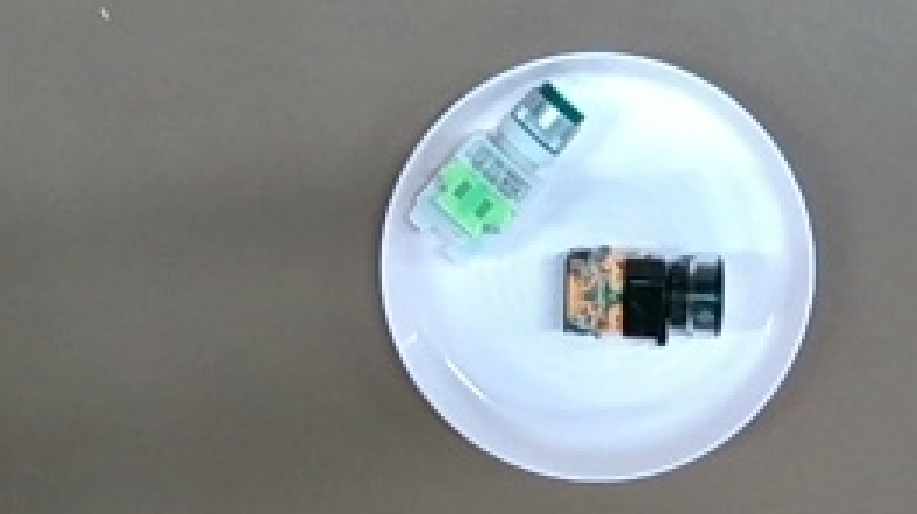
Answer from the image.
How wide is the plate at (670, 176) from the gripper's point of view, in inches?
It measures about 7.3 in.
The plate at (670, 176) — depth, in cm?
Approximately 58.6 cm.
